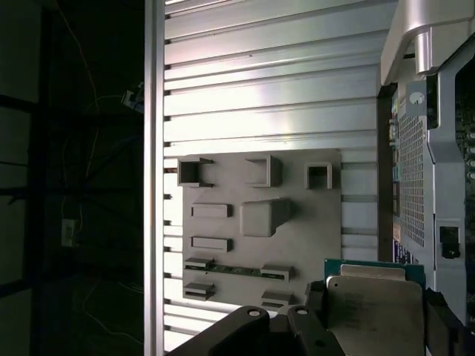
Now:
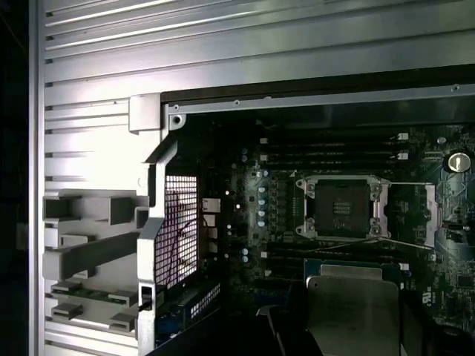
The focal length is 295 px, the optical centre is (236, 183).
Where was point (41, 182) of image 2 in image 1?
[159, 149]
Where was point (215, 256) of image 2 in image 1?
hidden
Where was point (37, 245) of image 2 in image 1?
[154, 219]
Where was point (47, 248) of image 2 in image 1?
[165, 222]
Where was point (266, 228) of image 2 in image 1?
out of view
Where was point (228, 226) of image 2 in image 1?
hidden
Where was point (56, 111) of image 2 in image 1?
[175, 70]
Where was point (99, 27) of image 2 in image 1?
out of view
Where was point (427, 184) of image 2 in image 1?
out of view
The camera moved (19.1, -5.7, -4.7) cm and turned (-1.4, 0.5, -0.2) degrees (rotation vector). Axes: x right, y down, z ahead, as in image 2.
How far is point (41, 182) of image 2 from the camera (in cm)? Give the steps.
Match in image 1: (159, 149)
Lens distortion: small
Without the rotation = (159, 149) rotated by (1.4, -0.5, 0.2) degrees = (156, 141)
Disparity in x = 156 - 41 = 115 px
Pixels from centre = 156 - 236 = -80 px
Depth = (focal length × move right - pixels from centre × move ahead) / disparity = (295 × 19.1 - (-80) × (-4.7)) / 115 = (5634.5 - 376) / 115 = 5258.5 / 115 = 45.7 cm
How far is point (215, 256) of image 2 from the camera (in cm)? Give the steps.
Match in image 1: hidden, so can't triangulate
Estimated depth ≈ 33.4 cm
